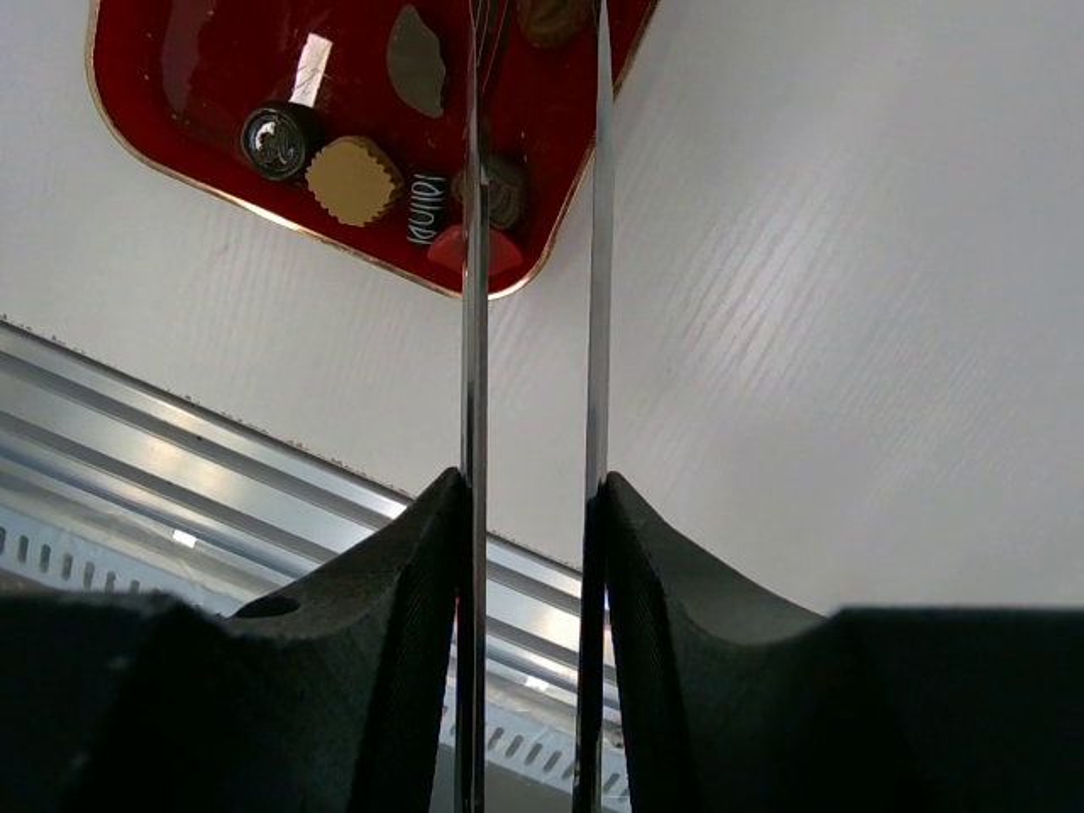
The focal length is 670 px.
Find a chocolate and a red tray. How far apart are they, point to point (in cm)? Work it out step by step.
Chocolate: at (415, 66), depth ~ 21.3 cm
Red tray: at (178, 71), depth ~ 23.2 cm
Offset across the image ~ 8.8 cm
Depth offset = 23.2 - 21.3 = 1.9 cm
Total distance = sqrt(offset across the image**2 + depth offset**2) = sqrt(8.8**2 + 1.9**2) = 9.0 cm
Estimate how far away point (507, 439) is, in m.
0.278
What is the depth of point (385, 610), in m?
0.073
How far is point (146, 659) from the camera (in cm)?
3.3
